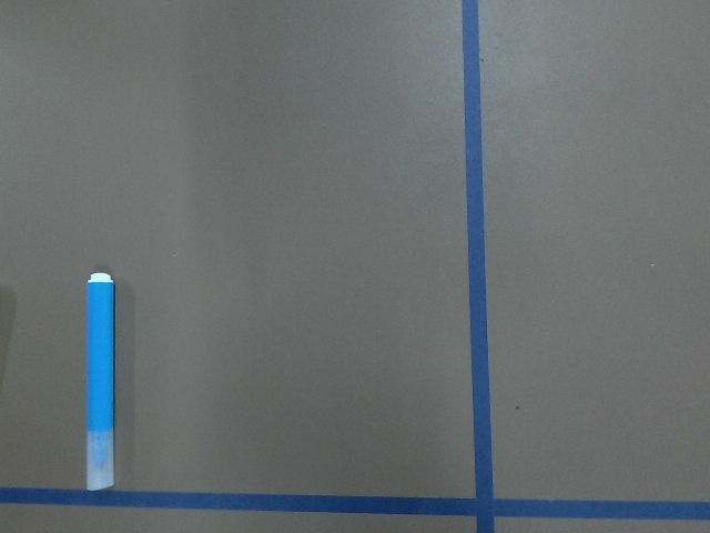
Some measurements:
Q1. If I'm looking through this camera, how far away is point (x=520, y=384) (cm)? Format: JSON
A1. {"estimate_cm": 30.4}

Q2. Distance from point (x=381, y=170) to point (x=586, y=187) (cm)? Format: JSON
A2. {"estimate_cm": 12.5}

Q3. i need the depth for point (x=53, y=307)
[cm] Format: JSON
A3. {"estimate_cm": 34.2}

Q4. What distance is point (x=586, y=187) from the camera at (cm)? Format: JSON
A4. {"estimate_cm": 31.0}

